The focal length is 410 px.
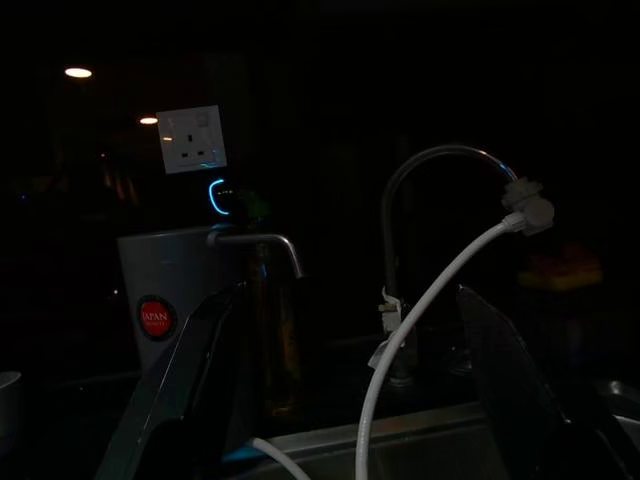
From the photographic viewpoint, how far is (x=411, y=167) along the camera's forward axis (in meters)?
0.468

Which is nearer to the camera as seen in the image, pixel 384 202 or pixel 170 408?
pixel 170 408

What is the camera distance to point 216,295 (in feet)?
0.313

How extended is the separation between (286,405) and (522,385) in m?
0.448

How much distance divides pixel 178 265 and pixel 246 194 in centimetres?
15.3

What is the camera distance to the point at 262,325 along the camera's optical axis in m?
0.456

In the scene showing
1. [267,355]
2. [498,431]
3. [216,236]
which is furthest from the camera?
[267,355]

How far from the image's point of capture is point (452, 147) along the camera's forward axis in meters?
0.454

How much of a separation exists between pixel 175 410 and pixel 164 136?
504 mm

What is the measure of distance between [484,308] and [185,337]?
64 millimetres

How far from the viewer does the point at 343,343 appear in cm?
54.6

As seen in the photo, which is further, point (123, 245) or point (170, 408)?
point (123, 245)

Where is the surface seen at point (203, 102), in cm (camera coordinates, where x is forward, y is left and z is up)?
(51.5, 15.0, 16.3)

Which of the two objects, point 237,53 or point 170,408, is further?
point 237,53

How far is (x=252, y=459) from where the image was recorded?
1.408 feet

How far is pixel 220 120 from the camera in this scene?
1.698ft

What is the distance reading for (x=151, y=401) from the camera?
0.066 m

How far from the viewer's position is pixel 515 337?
76 millimetres

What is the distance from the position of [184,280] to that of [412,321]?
22.3cm

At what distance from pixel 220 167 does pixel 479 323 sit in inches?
18.70

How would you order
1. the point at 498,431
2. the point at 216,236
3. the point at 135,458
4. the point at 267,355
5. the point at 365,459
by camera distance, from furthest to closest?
the point at 267,355 > the point at 216,236 > the point at 365,459 > the point at 498,431 > the point at 135,458

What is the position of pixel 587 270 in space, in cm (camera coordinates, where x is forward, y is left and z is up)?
(48.1, -32.3, -5.0)

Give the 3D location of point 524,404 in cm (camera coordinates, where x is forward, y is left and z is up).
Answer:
(7.3, -3.8, -3.2)
